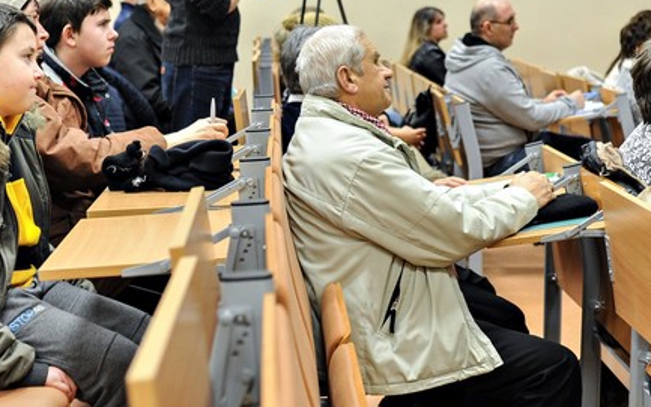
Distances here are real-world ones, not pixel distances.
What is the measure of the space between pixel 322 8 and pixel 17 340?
17.1 ft

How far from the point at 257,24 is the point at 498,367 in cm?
518

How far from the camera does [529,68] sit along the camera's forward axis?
5770 millimetres

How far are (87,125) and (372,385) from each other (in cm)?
125

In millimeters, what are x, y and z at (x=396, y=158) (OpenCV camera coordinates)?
(148, -95, 2099)

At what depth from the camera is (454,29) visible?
23.3 ft

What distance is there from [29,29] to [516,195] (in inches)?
42.7

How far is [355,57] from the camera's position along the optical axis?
2.28 meters

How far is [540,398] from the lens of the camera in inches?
83.2

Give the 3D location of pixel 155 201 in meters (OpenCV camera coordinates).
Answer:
(-0.40, 0.00, 2.36)

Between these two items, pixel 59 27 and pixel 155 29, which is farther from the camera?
pixel 155 29

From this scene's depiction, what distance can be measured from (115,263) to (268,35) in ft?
17.5

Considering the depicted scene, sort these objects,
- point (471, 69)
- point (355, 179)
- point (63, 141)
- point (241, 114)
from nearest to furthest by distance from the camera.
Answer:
point (355, 179) < point (63, 141) < point (241, 114) < point (471, 69)

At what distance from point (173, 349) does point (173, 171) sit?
1.75m

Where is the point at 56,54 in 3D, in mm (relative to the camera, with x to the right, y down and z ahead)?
(-792, -438, 2950)

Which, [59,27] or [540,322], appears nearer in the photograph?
[59,27]

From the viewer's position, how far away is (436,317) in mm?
2107

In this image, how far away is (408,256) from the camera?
2.09m

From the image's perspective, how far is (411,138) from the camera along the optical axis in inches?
167

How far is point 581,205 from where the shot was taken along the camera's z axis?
2301mm

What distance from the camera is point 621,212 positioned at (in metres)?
2.04

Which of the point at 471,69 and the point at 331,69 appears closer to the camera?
the point at 331,69

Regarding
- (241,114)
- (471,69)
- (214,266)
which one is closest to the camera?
(214,266)
